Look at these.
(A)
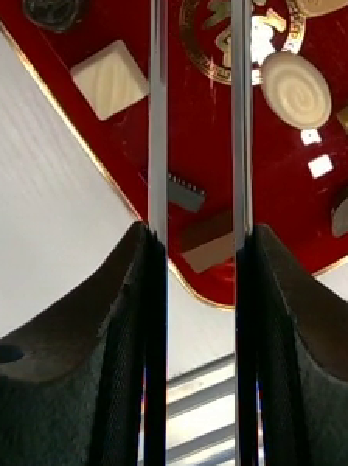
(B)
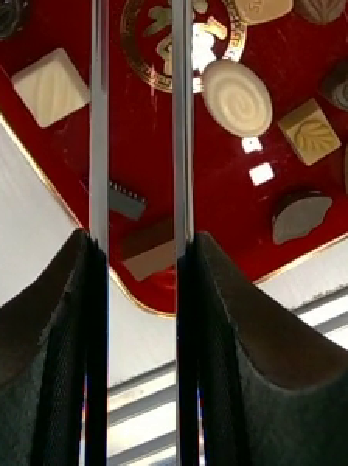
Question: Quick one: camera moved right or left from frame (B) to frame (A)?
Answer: Left

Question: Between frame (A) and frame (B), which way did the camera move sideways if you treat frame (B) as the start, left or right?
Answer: Left

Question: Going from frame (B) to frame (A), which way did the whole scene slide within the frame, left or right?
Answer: Right

